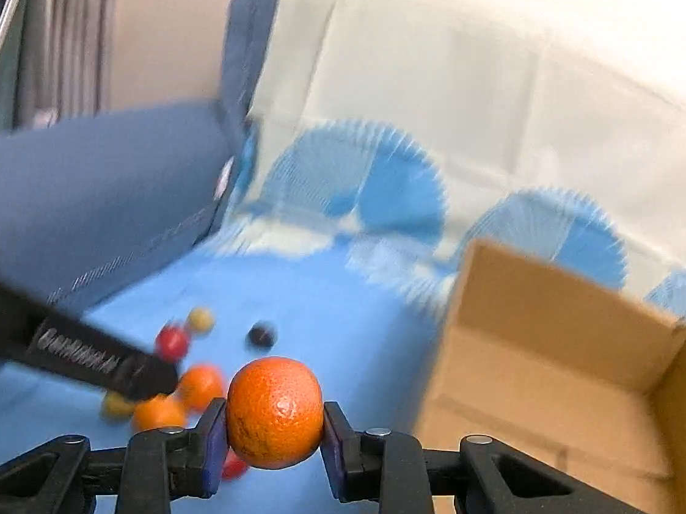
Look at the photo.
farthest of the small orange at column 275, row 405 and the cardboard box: the cardboard box
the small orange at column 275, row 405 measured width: 1.1 inches
